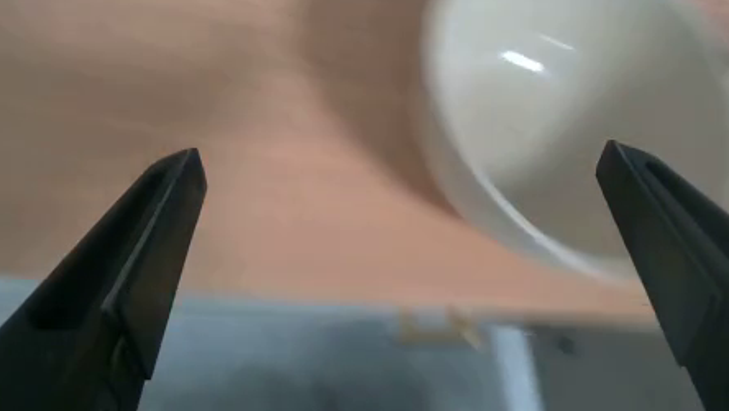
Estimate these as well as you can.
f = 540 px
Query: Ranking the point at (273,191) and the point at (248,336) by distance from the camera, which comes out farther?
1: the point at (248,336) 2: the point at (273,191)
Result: 1
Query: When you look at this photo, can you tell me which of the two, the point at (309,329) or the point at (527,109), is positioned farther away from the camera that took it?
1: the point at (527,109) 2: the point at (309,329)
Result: 2
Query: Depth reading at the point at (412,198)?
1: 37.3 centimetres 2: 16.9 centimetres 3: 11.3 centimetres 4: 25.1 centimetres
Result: 4
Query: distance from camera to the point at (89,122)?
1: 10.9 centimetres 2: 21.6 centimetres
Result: 2
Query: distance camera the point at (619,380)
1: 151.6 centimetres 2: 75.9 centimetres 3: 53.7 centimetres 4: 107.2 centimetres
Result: 2
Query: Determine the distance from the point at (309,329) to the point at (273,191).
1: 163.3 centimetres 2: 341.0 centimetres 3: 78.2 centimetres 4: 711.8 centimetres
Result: 3
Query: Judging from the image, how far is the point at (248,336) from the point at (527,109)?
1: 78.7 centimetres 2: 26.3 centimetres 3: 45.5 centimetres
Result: 1
